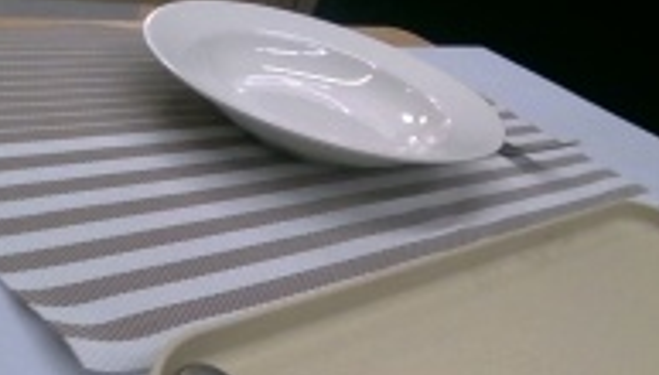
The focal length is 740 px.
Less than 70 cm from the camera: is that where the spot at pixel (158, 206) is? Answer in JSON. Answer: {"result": true}
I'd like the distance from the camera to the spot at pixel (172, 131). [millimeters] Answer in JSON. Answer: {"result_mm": 388}
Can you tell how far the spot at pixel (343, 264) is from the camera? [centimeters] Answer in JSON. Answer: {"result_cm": 32.3}
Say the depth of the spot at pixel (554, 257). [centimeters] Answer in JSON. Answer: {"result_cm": 39.1}
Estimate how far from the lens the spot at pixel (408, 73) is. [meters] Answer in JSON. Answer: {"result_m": 0.507}
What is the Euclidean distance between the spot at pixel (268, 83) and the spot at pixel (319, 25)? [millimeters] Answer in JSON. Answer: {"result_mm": 77}
